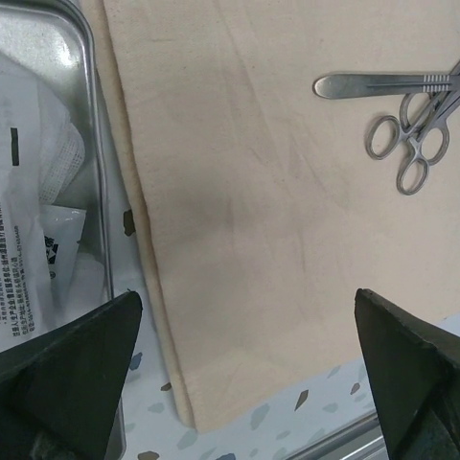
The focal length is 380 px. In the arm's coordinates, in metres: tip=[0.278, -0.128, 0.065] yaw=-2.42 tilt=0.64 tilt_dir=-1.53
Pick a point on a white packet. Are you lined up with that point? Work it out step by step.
White packet: pixel (61, 222)
Spot straight below the gripper: (210, 249)
Gap right in the image ≈ -0.063 m
Gap up in the image ≈ 0.026 m
Image right, in the arm's axes = (cos(yaw), sin(yaw)) = (cos(-2.42), sin(-2.42)) = (-0.751, -0.661)
Image up, in the arm's axes = (-sin(yaw), cos(yaw)) = (0.661, -0.751)
Move = gap right × image right + gap up × image up = -0.063 × (-0.751, -0.661) + 0.026 × (0.661, -0.751) = (0.064, 0.022) m
Target = tip + move = (0.278, -0.128) + (0.064, 0.022) = (0.342, -0.106) m
Distance to move = √(0.064² + 0.022²) = 0.068 m
Lined up (within 0.02 m)? 0.068 ≥ 0.02, so no
